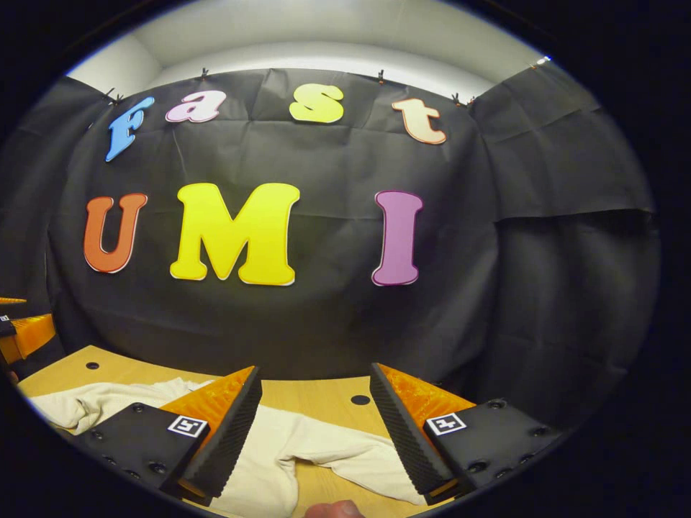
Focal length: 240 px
Question: Could you estimate how far the table at (x=316, y=400) is from the camera in cm? Number only.
Answer: 51.4

Question: Could you estimate how far pixel (x=155, y=333) is from the camera in cm? Number only.
Answer: 48.4

Question: From where this photo was taken, how far away is pixel (x=384, y=208) in cm? Number only.
Answer: 67.1

Question: Pixel (x=428, y=117) is how far from the camera in cm? Number only.
Answer: 75.9

Question: Give the depth of pixel (x=134, y=227) relative to the camera. I need it in cm. Number only.
Answer: 46.9

Question: How far is pixel (x=212, y=288) from where the picture was taken in cm? Number only.
Answer: 53.9

Question: how far is it the table at (x=316, y=400) to pixel (x=204, y=342)
I need it in cm. Number only.
Answer: 36.8

